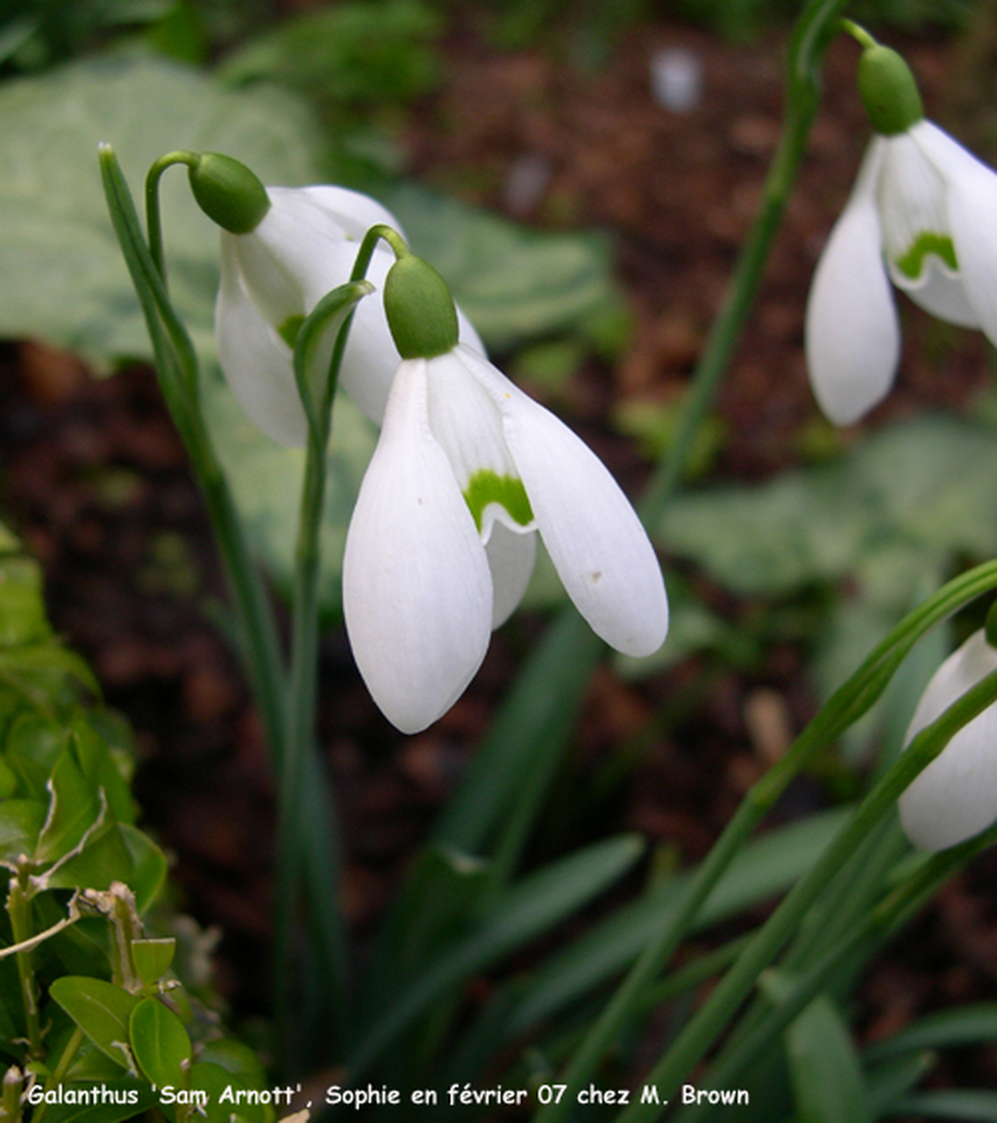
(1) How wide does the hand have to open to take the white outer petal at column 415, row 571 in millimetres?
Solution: Roughly 12 millimetres
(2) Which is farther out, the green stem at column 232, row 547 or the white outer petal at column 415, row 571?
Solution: The green stem
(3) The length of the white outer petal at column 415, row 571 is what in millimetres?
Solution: Roughly 29 millimetres
